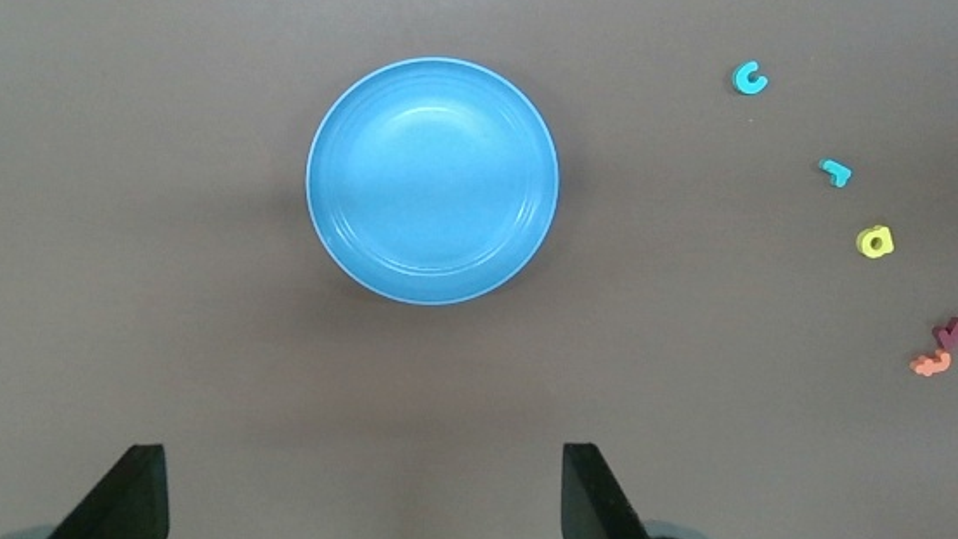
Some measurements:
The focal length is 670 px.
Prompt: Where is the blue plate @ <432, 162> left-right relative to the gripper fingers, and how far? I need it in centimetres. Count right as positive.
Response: +2.8

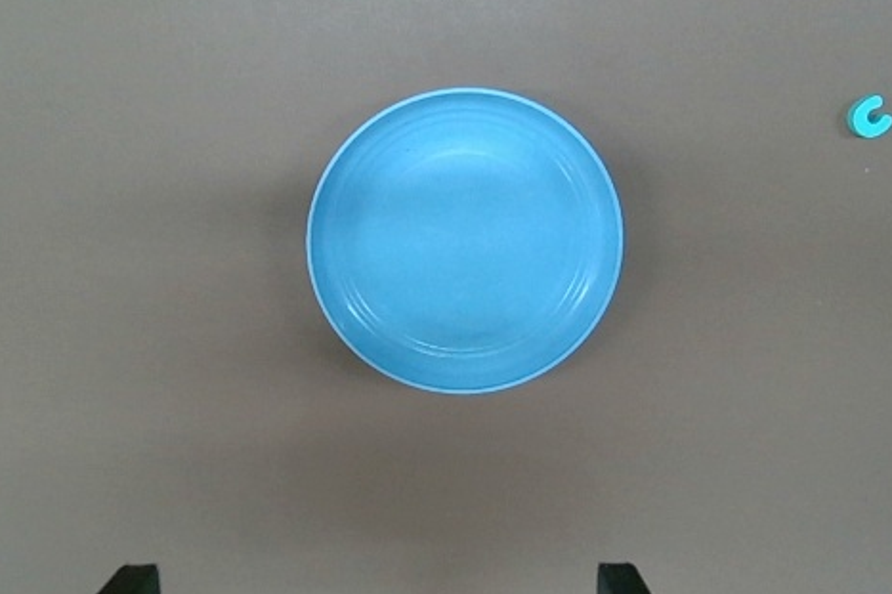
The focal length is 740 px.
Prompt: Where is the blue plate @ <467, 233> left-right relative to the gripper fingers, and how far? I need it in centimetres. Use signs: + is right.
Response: +3.5

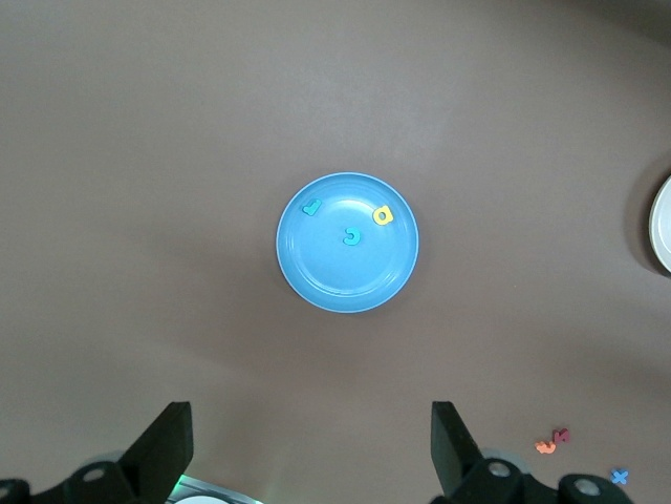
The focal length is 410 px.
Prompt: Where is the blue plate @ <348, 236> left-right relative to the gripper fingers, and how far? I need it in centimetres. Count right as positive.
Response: +2.4

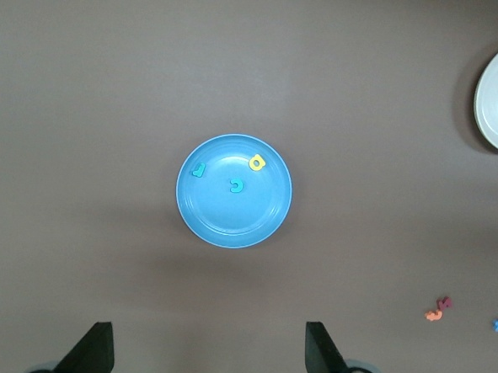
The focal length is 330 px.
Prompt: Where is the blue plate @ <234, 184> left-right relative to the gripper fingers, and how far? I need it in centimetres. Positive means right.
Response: +1.6

